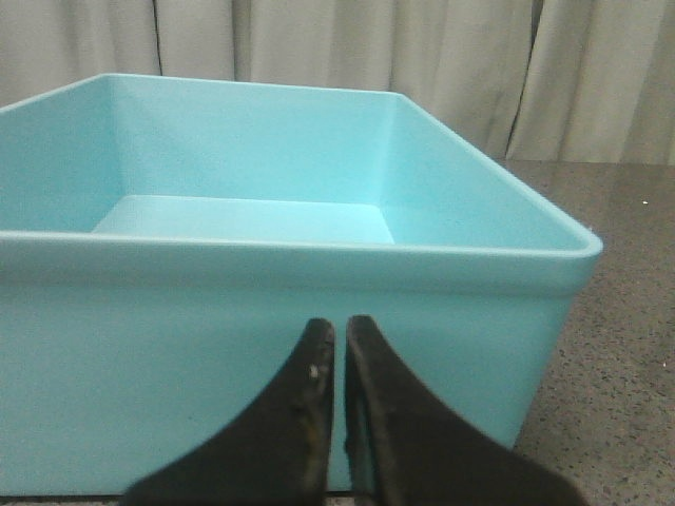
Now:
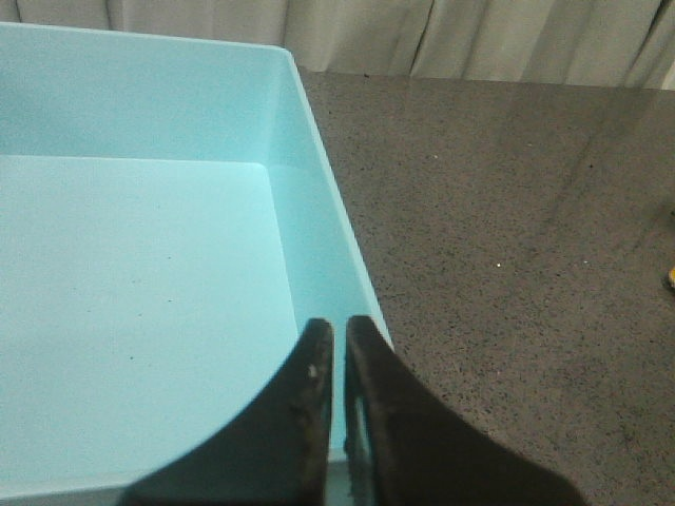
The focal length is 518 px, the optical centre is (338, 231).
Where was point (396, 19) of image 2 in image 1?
[488, 104]
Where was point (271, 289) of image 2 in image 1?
hidden
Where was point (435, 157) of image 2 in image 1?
hidden
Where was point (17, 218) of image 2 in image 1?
[158, 237]
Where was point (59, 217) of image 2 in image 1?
[194, 237]
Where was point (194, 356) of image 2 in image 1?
hidden
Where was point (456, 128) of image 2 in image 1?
[561, 192]
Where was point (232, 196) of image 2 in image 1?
[347, 228]
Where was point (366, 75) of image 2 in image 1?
hidden
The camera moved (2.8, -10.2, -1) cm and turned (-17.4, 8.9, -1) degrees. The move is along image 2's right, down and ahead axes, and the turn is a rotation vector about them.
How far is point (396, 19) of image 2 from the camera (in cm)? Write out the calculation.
Match in image 1: (488, 104)
Lens distortion: small
With the camera's turn undone = (488, 104) rotated by (17.4, -8.9, 1) degrees = (421, -72)
Disparity in y = -72 - 19 = -91 px
Pixels from centre = -72 - 231 = -303 px
Depth = (focal length * move down - pixels from centre * move ahead) / disparity = (518 * (-10.2) - (-303) * (-1)) / (-91) = (-5283.6 - 303) / (-91) = -5586.6 / (-91) = 61.4 cm
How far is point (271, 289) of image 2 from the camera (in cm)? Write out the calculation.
Match in image 1: hidden, so can't triangulate
Depth by eye ≈ 34.4 cm
